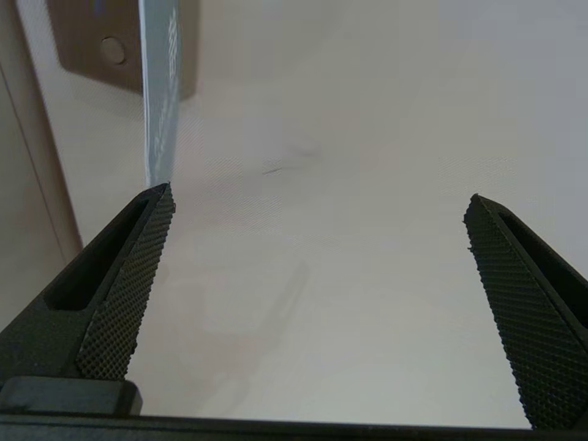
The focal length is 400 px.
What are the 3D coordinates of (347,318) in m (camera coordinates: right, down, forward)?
(0.040, 0.076, 0.306)

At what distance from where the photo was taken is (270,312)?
332 millimetres

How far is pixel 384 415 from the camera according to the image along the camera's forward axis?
398 mm

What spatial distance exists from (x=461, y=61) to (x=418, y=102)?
0.026 m

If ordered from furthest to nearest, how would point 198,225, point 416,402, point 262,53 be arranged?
point 416,402
point 198,225
point 262,53

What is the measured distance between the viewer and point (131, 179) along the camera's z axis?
256 mm

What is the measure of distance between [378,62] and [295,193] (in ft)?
0.279

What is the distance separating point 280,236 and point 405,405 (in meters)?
0.229

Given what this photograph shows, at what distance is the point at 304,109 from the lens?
0.196 m

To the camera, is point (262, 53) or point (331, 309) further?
point (331, 309)

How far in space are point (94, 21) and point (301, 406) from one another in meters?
0.414

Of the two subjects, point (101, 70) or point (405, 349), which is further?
point (405, 349)

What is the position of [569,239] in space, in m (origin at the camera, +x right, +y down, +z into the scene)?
(0.140, 0.010, 0.204)

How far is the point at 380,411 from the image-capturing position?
39.5 cm

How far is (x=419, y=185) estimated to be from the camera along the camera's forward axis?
20.8 cm

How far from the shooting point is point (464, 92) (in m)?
0.190

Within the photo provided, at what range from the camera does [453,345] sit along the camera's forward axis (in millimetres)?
290

